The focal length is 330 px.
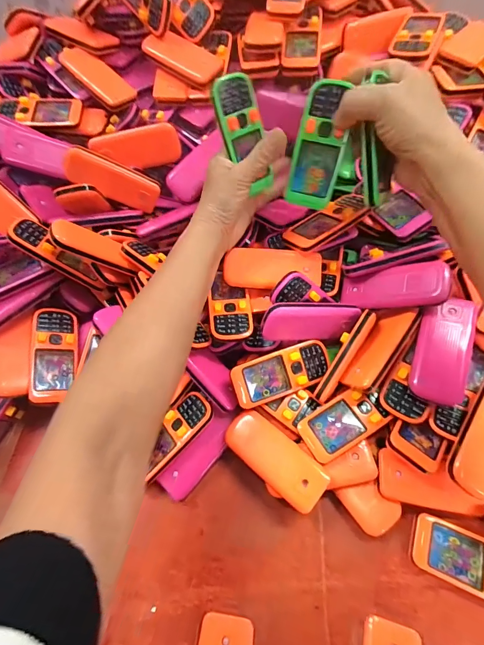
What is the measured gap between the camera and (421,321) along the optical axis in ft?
1.044

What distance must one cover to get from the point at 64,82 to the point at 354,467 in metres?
0.561

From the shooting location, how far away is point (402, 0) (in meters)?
0.408

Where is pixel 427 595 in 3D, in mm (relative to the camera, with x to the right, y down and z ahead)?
(159, 235, 284)

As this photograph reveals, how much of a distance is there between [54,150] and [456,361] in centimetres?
48.8

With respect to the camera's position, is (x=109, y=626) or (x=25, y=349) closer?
(x=109, y=626)

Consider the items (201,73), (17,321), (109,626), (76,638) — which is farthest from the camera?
(201,73)

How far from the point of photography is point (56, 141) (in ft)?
1.298

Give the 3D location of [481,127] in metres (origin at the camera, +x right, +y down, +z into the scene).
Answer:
(0.256, -0.208, 0.353)

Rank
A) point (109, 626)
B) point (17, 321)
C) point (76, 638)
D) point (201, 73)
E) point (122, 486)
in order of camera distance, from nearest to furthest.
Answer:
1. point (76, 638)
2. point (122, 486)
3. point (109, 626)
4. point (17, 321)
5. point (201, 73)

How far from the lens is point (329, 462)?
307 millimetres

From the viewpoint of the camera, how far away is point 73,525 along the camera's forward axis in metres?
0.170

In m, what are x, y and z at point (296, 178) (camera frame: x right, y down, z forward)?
(0.053, -0.141, 0.323)

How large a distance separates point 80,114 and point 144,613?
21.08 inches

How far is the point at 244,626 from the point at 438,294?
331mm

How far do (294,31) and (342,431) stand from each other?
45.3 centimetres

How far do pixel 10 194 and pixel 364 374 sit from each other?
41.7 centimetres

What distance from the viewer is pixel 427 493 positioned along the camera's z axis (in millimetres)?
303

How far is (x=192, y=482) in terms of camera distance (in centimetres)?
33.3

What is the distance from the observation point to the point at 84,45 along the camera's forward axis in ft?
1.319

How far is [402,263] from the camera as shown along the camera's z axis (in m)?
0.329

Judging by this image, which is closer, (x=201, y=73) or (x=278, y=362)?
(x=278, y=362)

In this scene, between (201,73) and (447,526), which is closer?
(447,526)
